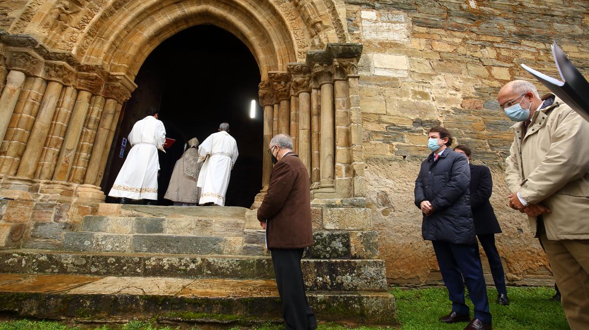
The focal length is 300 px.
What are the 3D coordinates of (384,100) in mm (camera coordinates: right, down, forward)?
(1509, -1076, 4980)

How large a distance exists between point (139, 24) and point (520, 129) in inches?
243

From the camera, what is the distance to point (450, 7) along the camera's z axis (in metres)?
5.73

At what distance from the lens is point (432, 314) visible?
2.94 m

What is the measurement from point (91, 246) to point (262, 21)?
4.47m

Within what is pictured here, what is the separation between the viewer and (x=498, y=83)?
5.36 m

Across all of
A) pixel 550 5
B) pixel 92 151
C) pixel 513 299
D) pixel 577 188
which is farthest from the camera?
pixel 550 5

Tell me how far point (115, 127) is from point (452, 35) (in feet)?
21.3

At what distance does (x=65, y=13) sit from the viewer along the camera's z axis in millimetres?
5020

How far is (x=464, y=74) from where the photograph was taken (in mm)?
5340

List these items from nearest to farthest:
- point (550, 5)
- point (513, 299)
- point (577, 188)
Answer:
1. point (577, 188)
2. point (513, 299)
3. point (550, 5)

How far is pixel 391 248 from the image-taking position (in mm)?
4273

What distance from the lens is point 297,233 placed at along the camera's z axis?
228 cm

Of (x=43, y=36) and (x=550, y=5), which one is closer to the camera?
(x=43, y=36)

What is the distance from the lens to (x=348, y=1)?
5.55 metres

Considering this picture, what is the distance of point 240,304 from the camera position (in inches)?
100

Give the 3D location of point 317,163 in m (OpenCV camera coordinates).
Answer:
(0.34, -0.02, 4.43)

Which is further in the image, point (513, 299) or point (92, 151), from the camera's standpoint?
point (92, 151)

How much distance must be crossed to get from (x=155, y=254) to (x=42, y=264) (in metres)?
1.17

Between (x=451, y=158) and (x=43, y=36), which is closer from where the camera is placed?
(x=451, y=158)

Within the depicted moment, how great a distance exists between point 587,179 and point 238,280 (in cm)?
292

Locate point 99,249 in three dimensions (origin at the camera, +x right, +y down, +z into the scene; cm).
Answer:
(-252, 109, 382)

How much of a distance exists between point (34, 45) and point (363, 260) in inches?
225
